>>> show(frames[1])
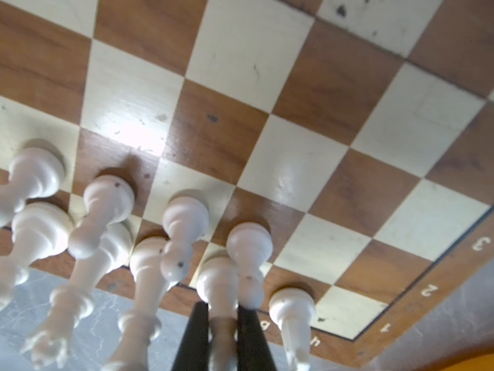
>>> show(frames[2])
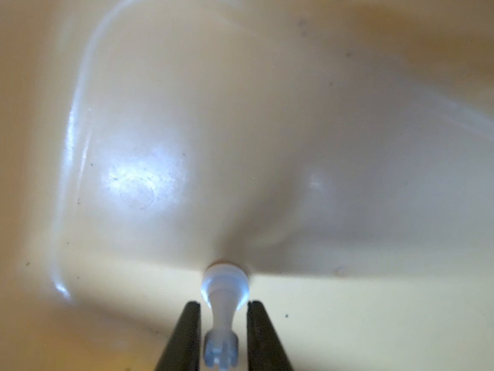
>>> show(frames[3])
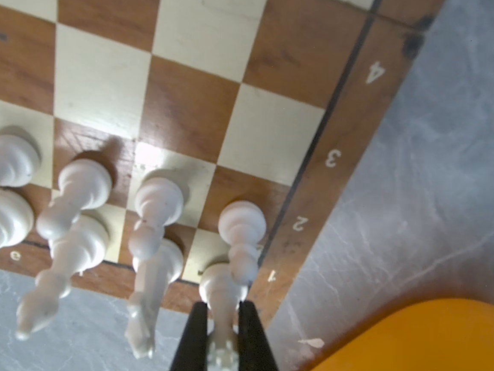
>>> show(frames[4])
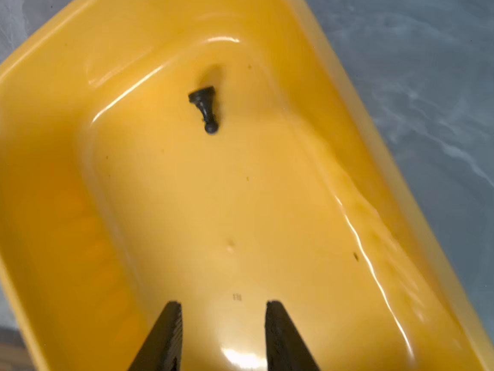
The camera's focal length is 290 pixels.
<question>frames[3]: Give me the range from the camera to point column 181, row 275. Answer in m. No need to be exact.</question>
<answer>Estimated at 0.12 meters.</answer>
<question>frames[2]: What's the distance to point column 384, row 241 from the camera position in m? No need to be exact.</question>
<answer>Estimated at 0.11 meters.</answer>
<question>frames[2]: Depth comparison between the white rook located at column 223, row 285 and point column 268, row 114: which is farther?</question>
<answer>The white rook located at column 223, row 285.</answer>
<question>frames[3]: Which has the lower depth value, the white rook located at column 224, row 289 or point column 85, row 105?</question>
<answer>Going with point column 85, row 105.</answer>
